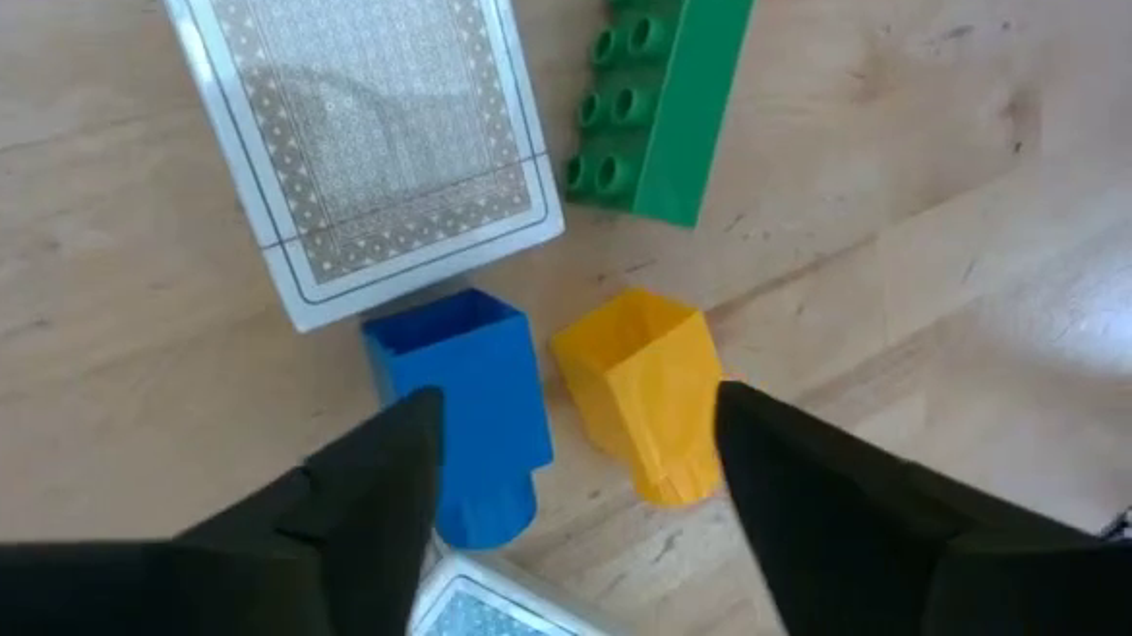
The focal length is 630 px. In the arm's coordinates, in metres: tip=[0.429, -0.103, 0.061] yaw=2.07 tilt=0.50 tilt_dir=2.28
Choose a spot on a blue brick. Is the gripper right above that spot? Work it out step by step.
Blue brick: pixel (471, 404)
Spot straight below the gripper: (500, 352)
Offset right in the picture ≈ -0.007 m
Offset up in the picture ≈ -0.011 m
Picture right, in the arm's axes = (cos(yaw), sin(yaw)) = (cos(2.07), sin(2.07)) = (-0.479, 0.878)
Picture up, in the arm's axes = (-sin(yaw), cos(yaw)) = (-0.878, -0.479)
Move = offset right × picture right + offset up × picture up = -0.007 × (-0.479, 0.878) + (-0.011) × (-0.878, -0.479) = (0.013, -0.001) m
New position = tip + move = (0.429, -0.103) + (0.013, -0.001) = (0.442, -0.104) m
Distance to move = √(0.013² + (-0.001)²) = 0.013 m
Lined up (within 0.02 m)? 0.013 < 0.02, so yes
